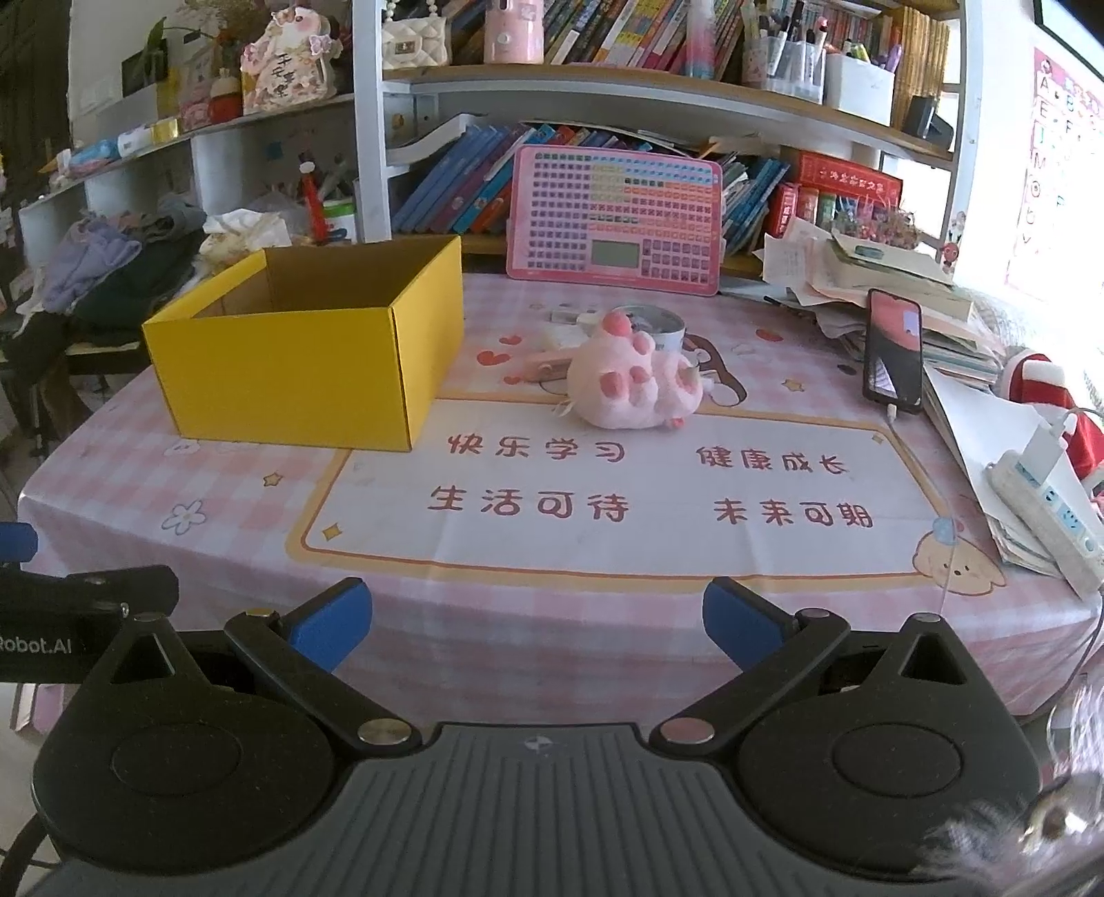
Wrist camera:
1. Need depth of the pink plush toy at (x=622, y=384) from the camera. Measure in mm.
375
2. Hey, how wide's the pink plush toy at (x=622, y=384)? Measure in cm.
10.6
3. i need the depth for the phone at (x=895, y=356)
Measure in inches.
18.8
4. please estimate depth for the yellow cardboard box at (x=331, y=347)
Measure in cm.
34.2
